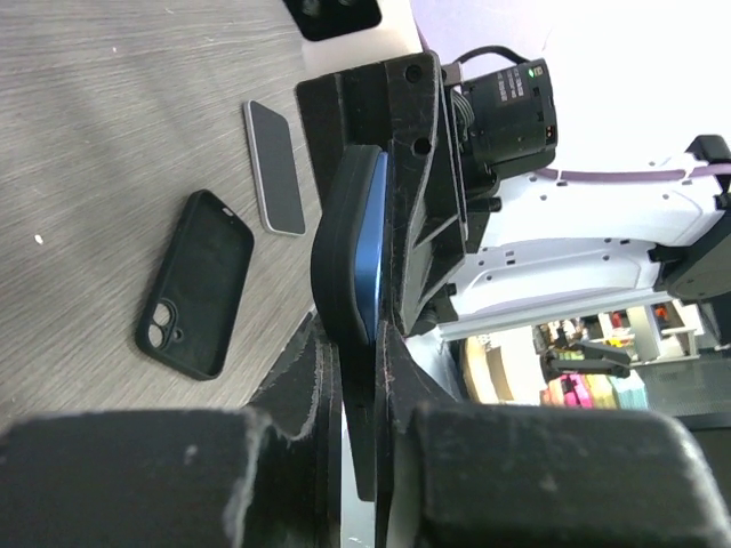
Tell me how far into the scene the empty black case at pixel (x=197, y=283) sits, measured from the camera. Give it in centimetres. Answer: 35.5 centimetres.
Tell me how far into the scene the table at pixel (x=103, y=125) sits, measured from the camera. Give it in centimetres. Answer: 31.5 centimetres.
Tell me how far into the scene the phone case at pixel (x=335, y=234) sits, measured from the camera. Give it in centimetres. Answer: 11.7 centimetres.
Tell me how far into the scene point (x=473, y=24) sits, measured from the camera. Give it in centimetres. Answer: 61.7 centimetres.
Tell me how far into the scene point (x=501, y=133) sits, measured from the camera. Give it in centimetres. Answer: 27.8 centimetres.
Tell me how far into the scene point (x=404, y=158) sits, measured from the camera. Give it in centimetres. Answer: 18.8 centimetres.
